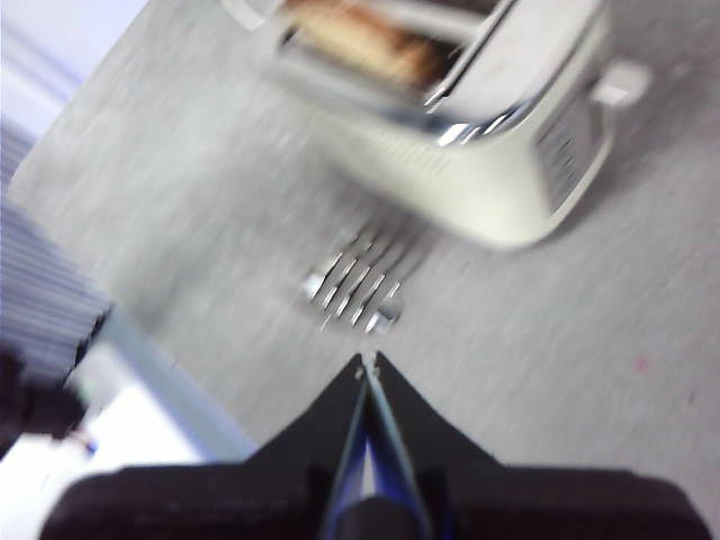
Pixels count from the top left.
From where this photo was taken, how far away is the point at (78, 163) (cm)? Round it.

77 cm

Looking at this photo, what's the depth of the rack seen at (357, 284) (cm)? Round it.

49 cm

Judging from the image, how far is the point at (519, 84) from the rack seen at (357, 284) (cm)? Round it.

26 cm

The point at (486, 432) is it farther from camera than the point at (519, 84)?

Yes

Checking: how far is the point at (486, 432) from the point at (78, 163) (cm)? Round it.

71 cm

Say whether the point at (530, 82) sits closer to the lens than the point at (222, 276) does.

Yes

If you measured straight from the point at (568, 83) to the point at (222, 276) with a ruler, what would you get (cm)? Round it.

41 cm

